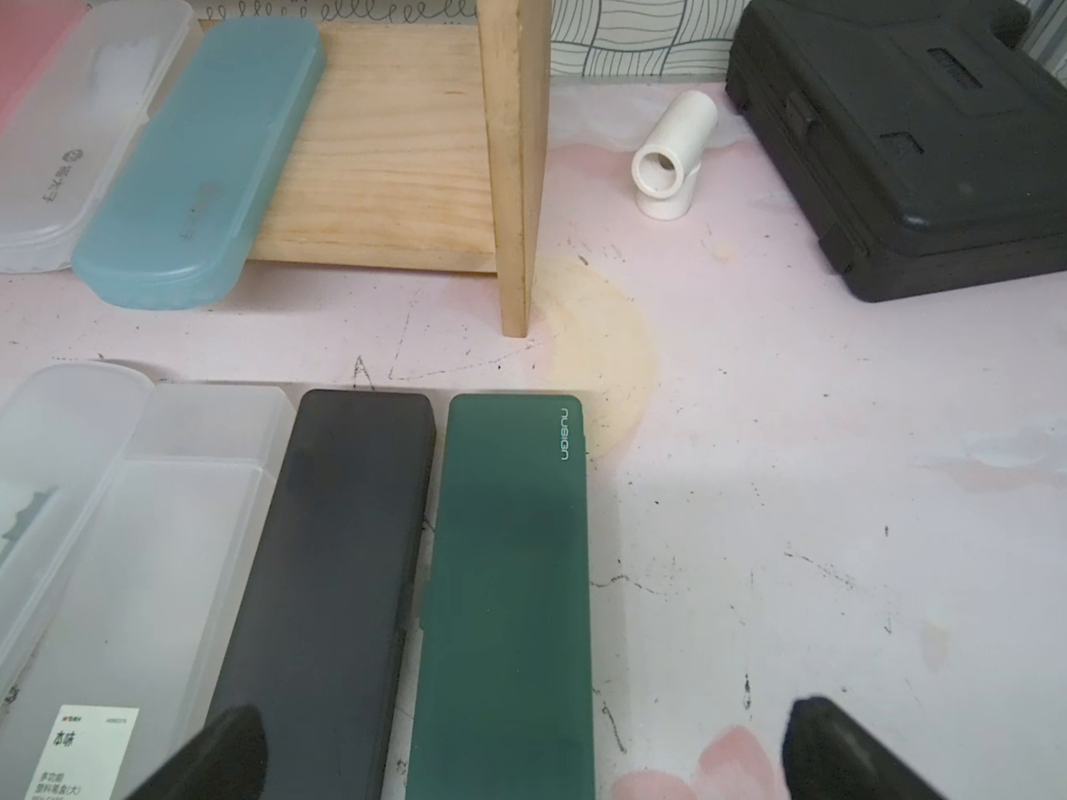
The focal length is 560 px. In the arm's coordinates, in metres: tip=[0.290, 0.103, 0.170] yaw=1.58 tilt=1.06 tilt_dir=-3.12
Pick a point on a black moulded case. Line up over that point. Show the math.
Black moulded case: pixel (956, 176)
Going straight down, the gripper lands at: (530, 782)
Error right in the picture ≈ 0.232 m
Error up in the picture ≈ 0.260 m
Picture right, in the arm's axes = (cos(yaw), sin(yaw)) = (cos(1.58), sin(1.58)) = (-0.009, 1.000)
Picture up, in the arm's axes = (-sin(yaw), cos(yaw)) = (-1.000, -0.009)
Move = error right * picture right + error up * picture up = 0.232 * (-0.009, 1.000) + 0.260 * (-1.000, -0.009) = (-0.262, 0.230) m
Target = tip + move = (0.290, 0.103) + (-0.262, 0.230) = (0.028, 0.333) m
Distance to move = sqrt((-0.262)^2 + 0.230^2) = 0.349 m
Lined up before moving (within 0.02 m)? 0.349 >= 0.02, so no
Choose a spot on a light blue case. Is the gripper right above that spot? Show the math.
Light blue case: pixel (158, 255)
Going straight down, the gripper lands at: (530, 782)
Error right in the picture ≈ -0.171 m
Error up in the picture ≈ 0.191 m
Picture right, in the arm's axes = (cos(yaw), sin(yaw)) = (cos(1.58), sin(1.58)) = (-0.009, 1.000)
Picture up, in the arm's axes = (-sin(yaw), cos(yaw)) = (-1.000, -0.009)
Move = error right * picture right + error up * picture up = -0.171 * (-0.009, 1.000) + 0.191 * (-1.000, -0.009) = (-0.189, -0.173) m
Target = tip + move = (0.290, 0.103) + (-0.189, -0.173) = (0.101, -0.070) m
Distance to move = sqrt((-0.189)^2 + (-0.173)^2) = 0.256 m
Lined up (within 0.02 m)? 0.256 >= 0.02, so no
